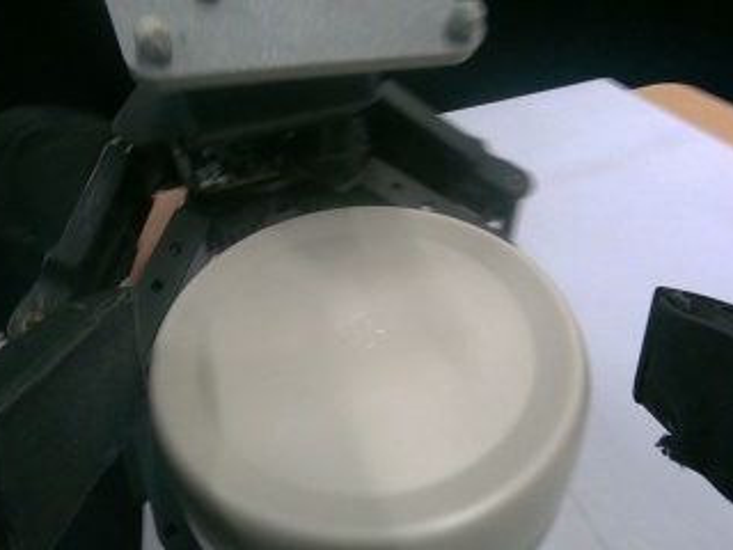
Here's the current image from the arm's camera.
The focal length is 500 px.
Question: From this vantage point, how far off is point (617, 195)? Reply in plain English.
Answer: Roughly 409 mm.

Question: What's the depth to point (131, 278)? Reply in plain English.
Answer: Roughly 127 mm.

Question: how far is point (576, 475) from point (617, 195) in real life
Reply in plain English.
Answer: Somewhere around 250 mm.

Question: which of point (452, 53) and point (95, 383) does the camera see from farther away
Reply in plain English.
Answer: Point (452, 53) is deeper.

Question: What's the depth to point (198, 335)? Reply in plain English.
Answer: It's roughly 86 mm from the lens.

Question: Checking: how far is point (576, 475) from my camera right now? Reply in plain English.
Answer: Maybe 246 mm.

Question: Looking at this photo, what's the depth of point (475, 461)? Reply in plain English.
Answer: The depth is 76 mm.

